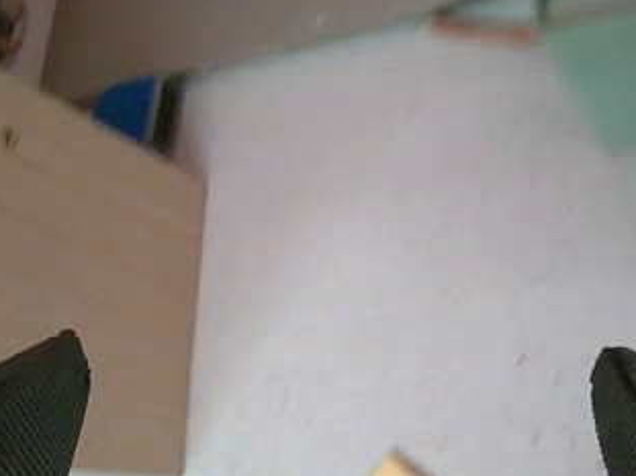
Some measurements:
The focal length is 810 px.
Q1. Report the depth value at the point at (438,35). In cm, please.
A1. approx. 37.3 centimeters

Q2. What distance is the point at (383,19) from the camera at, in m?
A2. approx. 0.383 meters

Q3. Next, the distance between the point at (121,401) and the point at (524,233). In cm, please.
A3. approx. 18.3 centimeters

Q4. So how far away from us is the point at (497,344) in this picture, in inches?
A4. approx. 12.3 inches

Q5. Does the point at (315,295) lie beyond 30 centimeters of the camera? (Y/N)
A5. Y

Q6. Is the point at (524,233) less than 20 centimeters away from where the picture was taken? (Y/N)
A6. N

